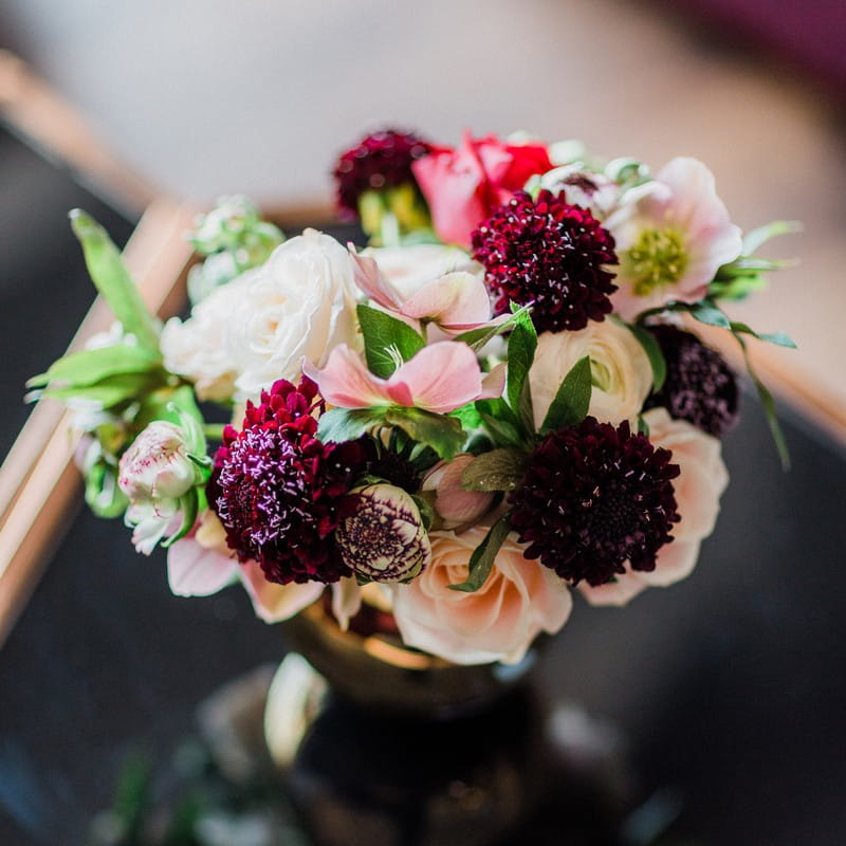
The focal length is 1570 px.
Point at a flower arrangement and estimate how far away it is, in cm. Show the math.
Location: (431, 389)
Opposite edges: (83, 453), (786, 336)
Span in pixels = sqrt((786 - 83)**2 + (453 - 336)**2) = 713 px
True span ~ 23.2 cm
Depth = focal length * true span / span in pixels = 1570 * 23.2 / 713 = 51.1 cm
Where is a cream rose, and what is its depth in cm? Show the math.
Location: (688, 501)
Opposite edges: (625, 603), (703, 431)
Span in pixels = sqrt((703 - 625)**2 + (603 - 431)**2) = 189 px
True span ~ 6.5 cm
Depth = focal length * true span / span in pixels = 1570 * 6.5 / 189 = 54.0 cm
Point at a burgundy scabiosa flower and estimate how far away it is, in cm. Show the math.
Location: (284, 488)
Opposite edges: (276, 382), (291, 581)
Span in pixels = sqrt((291 - 276)**2 + (581 - 382)**2) = 200 px
True span ~ 6.1 cm
Depth = focal length * true span / span in pixels = 1570 * 6.1 / 200 = 47.9 cm
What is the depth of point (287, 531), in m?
0.474
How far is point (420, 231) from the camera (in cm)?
62.2
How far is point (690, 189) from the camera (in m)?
0.539
